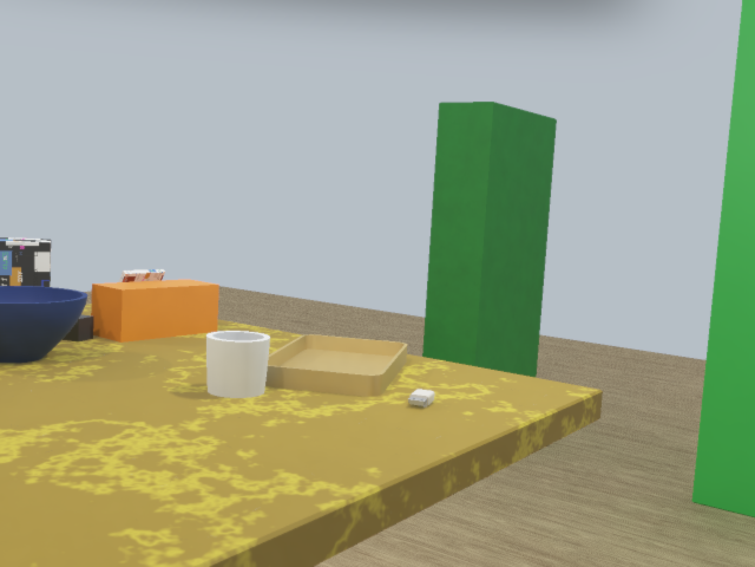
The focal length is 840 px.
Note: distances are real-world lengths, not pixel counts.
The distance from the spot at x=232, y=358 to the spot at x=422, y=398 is 0.159 m.
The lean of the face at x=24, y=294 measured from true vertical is 15 deg.
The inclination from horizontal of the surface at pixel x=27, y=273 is 90 deg.
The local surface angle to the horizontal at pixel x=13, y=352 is 47 deg.
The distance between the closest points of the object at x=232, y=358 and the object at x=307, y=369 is 0.006 m.
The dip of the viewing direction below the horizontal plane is 6 deg.
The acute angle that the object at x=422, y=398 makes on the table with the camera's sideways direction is 72 deg.
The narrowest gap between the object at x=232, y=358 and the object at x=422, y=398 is 0.121 m.
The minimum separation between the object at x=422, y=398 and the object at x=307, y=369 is 0.031 m.
